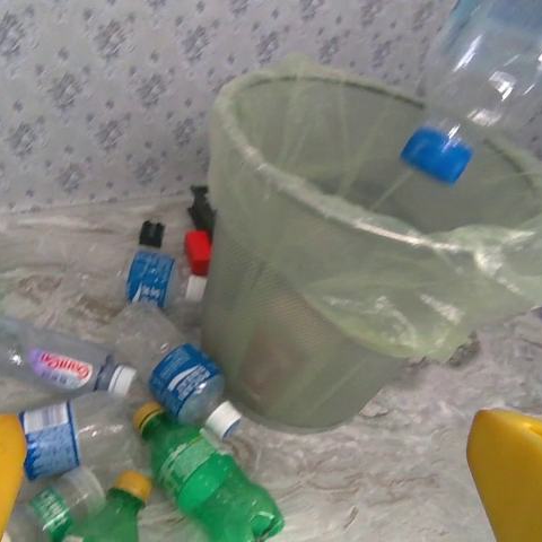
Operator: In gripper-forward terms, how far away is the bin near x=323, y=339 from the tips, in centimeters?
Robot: Roughly 21.8 centimeters ahead of the tips.
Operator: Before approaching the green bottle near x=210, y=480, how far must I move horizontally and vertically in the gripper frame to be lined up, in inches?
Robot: The gripper should go 1.0 inches to the left and 9.1 inches down.
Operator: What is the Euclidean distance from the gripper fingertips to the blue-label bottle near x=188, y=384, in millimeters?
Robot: Around 331 millimeters, I'd say.
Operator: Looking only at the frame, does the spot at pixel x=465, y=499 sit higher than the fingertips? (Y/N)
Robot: N.
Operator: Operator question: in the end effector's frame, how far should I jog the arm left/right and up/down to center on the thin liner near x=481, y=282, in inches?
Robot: To center the thin liner near x=481, y=282 on the tool axis, the gripper moves 5.4 inches to the right and 1.7 inches down.
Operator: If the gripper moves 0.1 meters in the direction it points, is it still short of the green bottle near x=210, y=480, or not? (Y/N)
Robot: Y
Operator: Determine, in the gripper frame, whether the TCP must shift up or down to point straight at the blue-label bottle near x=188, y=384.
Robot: Go down.
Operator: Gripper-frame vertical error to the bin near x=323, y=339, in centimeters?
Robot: The gripper's vertical error to the bin near x=323, y=339, expressed in its own frame, is 12.3 centimeters down.
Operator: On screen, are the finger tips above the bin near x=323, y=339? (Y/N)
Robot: N.
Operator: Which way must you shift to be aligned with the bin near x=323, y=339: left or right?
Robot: Going by the photo, right.
